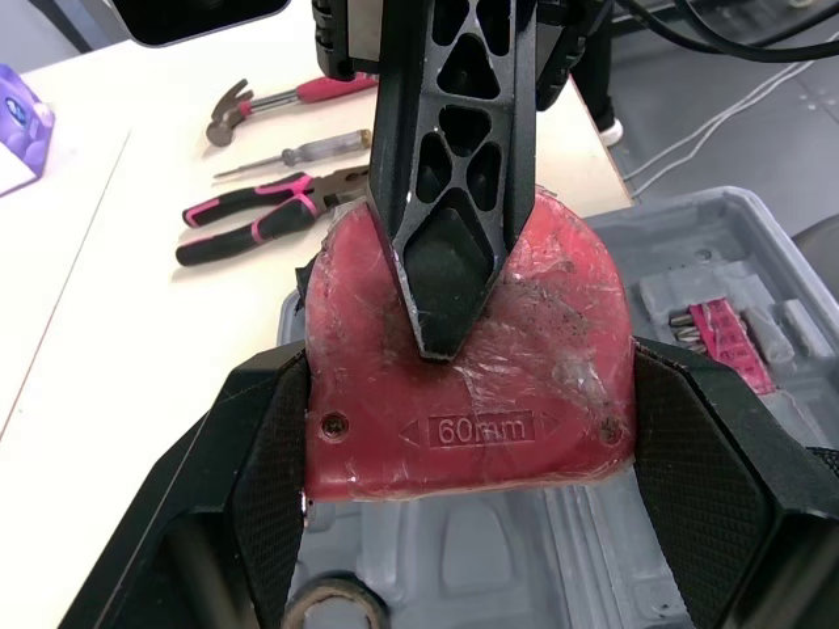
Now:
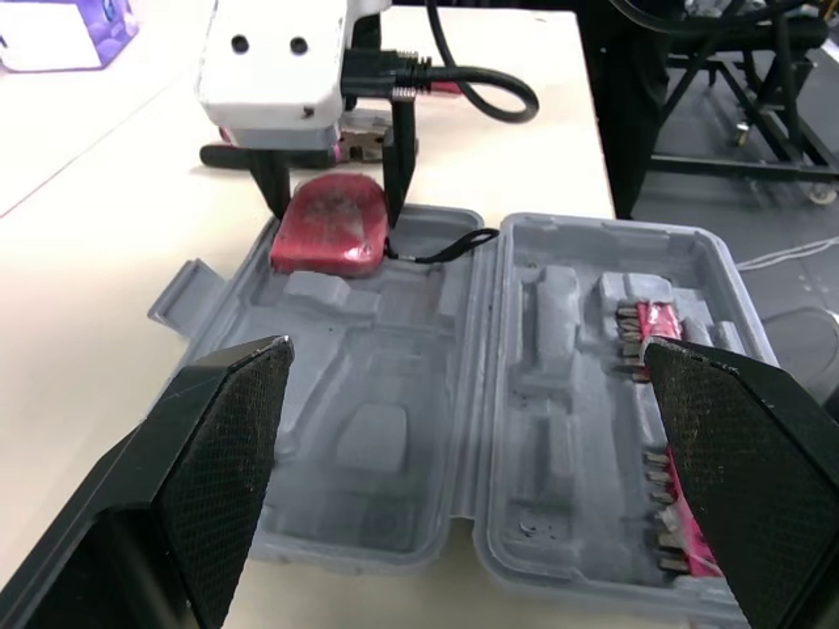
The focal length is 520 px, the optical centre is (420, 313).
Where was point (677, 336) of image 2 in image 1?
[743, 337]
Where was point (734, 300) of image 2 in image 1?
[791, 270]
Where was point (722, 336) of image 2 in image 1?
[791, 320]
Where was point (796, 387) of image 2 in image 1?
on the gripper
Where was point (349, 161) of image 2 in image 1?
[329, 210]
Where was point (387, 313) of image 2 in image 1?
hidden
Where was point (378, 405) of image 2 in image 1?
[465, 514]
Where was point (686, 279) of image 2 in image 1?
[727, 247]
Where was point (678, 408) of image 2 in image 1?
on the gripper
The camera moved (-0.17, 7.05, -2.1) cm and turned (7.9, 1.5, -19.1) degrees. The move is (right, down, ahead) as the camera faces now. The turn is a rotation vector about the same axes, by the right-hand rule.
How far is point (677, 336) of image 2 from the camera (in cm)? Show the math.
In image 1: (743, 337)
Lens distortion: small
Corrected for the turn = (743, 337) rotated by (-7.9, -1.5, 19.1) degrees = (696, 512)
Shift in y = 512 − 336 = 176 px
Pixels from centre = 512 − 313 = 199 px
Depth = (focal length × move down − pixels from centre × move ahead) ÷ shift = (520 × 7.05 − 199 × (-2.1)) ÷ 176 = (3666 − (-417.9)) ÷ 176 = 4083.9 ÷ 176 = 23.2 cm
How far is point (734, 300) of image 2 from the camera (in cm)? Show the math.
In image 1: (791, 270)
Lens distortion: small
Corrected for the turn = (791, 270) rotated by (-7.9, -1.5, 19.1) degrees = (758, 462)
Shift in y = 462 − 300 = 162 px
Pixels from centre = 462 − 313 = 149 px
Depth = (focal length × move down − pixels from centre × move ahead) ÷ shift = (520 × 7.05 − 149 × (-2.1)) ÷ 162 = (3666 − (-312.9)) ÷ 162 = 3978.9 ÷ 162 = 24.6 cm
